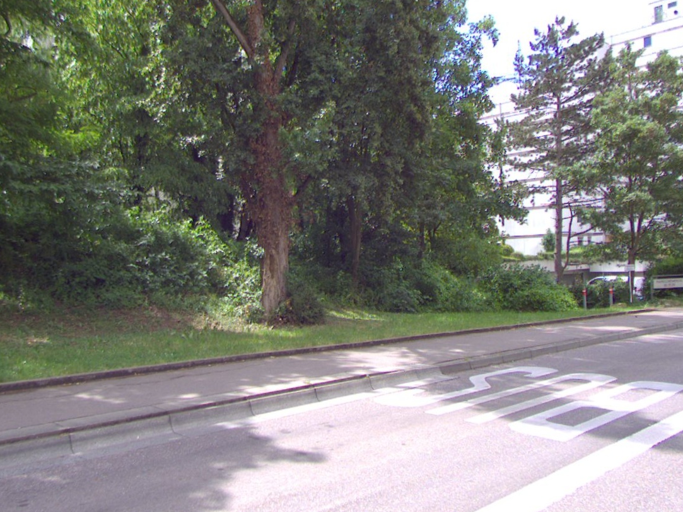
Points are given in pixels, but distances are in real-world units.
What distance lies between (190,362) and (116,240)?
25.1 feet

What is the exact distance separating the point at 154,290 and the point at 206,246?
278 cm

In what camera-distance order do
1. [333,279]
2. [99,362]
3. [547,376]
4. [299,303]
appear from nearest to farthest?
[99,362] < [547,376] < [299,303] < [333,279]

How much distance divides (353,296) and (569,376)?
33.5 ft

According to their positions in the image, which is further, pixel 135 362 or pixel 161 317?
pixel 161 317

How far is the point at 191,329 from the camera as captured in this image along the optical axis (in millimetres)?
11428

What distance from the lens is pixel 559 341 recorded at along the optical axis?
12053mm

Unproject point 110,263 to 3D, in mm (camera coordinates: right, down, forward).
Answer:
(-5348, 174, 13871)

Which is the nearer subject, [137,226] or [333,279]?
[137,226]

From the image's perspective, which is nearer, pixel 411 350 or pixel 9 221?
pixel 411 350

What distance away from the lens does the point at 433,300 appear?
21879 millimetres

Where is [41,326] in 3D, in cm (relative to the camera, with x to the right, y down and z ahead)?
(-541, 122, 1064)

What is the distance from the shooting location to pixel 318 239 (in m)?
23.8

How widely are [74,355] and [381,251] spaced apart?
15.1 metres

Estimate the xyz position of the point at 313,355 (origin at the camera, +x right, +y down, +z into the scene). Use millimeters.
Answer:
(-431, 1428, 9356)

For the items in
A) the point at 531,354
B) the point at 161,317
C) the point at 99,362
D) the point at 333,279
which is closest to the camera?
the point at 99,362

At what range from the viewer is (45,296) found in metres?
11.7

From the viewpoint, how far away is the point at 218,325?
492 inches

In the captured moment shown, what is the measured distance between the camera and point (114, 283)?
13.4m

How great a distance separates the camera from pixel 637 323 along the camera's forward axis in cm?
1614

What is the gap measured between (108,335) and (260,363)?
3716 mm

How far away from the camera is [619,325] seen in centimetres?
1539

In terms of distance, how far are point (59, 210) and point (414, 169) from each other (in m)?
11.0
